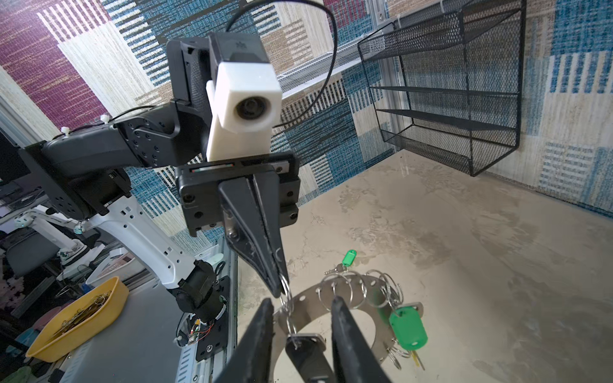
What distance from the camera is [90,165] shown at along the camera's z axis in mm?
292

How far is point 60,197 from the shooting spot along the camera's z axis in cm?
32.1

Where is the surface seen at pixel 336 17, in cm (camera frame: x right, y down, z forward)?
(9.9, -48.7, 65.2)

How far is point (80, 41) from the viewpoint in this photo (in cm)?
53.0

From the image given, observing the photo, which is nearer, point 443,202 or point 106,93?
point 443,202

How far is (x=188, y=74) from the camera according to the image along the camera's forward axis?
0.199 m

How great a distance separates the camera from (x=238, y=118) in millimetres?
128

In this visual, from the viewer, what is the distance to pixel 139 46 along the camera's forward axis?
0.563m

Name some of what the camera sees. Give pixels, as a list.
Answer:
- black tag [305, 351]
- green tag [345, 260]

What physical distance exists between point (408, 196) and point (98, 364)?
934 mm

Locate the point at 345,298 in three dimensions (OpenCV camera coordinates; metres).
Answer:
(0.022, 0.054, 0.112)

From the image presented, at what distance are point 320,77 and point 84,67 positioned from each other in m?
0.621

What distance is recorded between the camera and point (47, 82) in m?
0.542

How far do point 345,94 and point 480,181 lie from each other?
1.531 ft

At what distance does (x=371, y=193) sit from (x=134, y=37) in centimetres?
76.5

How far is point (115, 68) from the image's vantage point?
56.7cm

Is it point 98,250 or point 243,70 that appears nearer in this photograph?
point 243,70

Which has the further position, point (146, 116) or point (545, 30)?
point (545, 30)
